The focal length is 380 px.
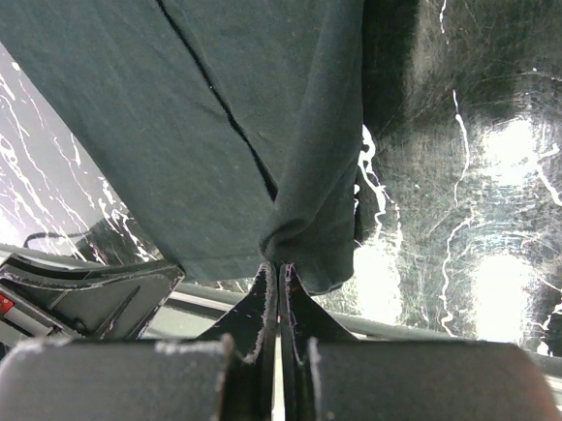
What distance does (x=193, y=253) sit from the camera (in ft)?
0.985

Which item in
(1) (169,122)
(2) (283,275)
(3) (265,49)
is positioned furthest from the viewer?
(1) (169,122)

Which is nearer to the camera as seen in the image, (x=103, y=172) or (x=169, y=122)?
(x=169, y=122)

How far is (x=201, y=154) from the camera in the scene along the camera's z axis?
0.780 ft

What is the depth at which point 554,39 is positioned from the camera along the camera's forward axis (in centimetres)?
12.8

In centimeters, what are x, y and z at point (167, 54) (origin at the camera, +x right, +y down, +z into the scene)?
(-6.1, -8.4, 20.6)

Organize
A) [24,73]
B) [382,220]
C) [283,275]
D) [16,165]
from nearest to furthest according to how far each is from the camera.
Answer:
[283,275]
[382,220]
[24,73]
[16,165]

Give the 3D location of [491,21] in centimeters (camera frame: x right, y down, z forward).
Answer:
(7.4, -6.6, 13.4)

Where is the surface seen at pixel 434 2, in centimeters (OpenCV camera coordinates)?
(5.6, -7.5, 13.8)

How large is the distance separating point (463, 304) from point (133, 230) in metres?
0.261

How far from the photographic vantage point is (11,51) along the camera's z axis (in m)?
0.263

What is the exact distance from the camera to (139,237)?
33.0 cm

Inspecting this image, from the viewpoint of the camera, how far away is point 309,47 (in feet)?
0.553

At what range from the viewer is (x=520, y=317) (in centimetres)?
19.5

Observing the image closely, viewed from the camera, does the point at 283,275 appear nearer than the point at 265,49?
Yes

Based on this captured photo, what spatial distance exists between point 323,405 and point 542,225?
0.174 meters

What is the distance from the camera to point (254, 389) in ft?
0.164

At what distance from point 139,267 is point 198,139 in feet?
0.425

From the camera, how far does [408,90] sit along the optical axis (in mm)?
159

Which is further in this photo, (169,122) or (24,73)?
(24,73)

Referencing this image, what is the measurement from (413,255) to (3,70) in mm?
317

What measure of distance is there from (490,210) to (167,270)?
9.06 inches

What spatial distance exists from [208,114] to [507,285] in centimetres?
18.3
